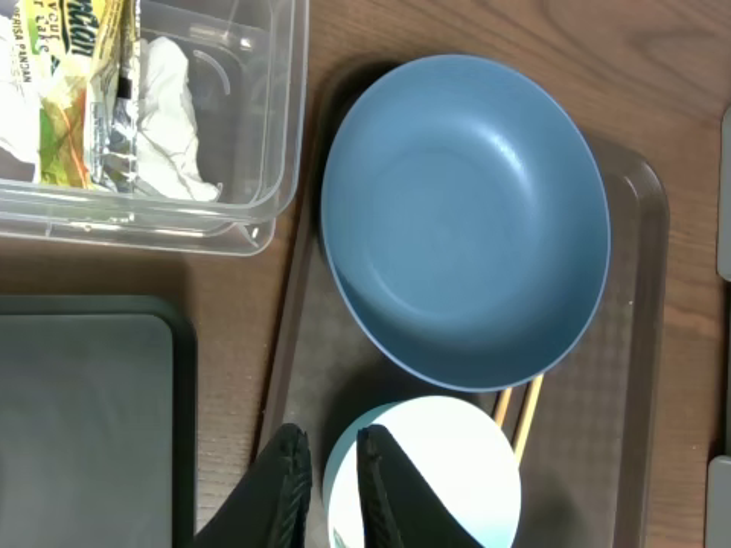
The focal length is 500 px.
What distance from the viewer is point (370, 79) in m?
0.33

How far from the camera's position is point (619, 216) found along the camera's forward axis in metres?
0.41

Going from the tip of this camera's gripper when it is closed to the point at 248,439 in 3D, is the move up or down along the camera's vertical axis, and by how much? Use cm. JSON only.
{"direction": "down", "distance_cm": 6.3}

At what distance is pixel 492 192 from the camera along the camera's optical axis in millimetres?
358

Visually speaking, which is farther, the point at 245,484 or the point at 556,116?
the point at 556,116

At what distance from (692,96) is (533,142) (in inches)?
8.82

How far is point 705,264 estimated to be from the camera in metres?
0.46

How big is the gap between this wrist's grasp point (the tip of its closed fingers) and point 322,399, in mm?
213

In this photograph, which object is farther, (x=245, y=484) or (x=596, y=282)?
(x=596, y=282)

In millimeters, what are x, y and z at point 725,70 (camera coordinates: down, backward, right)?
(-190, -484, 334)

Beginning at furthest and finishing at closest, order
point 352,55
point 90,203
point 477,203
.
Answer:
point 477,203 > point 352,55 > point 90,203

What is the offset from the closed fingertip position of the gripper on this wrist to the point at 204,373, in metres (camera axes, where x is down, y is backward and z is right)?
(0.023, -0.183, -0.084)

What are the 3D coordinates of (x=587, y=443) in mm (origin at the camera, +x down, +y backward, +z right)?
(128, -383, 166)

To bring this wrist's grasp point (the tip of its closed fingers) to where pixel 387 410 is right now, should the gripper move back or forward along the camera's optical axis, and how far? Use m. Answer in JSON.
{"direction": "forward", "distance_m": 0.191}

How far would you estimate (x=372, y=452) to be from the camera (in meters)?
0.08

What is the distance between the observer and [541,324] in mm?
336

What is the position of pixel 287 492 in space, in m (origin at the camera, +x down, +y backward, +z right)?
(0.032, -0.071, -0.012)

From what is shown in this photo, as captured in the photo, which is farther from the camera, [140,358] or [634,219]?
[634,219]

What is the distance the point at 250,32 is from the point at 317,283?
15.9 cm

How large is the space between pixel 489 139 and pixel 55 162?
0.877ft

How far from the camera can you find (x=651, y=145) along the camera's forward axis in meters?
0.44

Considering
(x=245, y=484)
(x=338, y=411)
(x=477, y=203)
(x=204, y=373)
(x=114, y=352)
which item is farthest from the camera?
(x=477, y=203)

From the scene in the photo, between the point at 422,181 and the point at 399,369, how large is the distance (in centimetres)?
12.6

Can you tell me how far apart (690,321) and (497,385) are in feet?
0.82

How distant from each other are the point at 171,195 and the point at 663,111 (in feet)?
1.38

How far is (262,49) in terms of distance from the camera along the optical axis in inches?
11.78

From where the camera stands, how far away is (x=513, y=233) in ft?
1.19
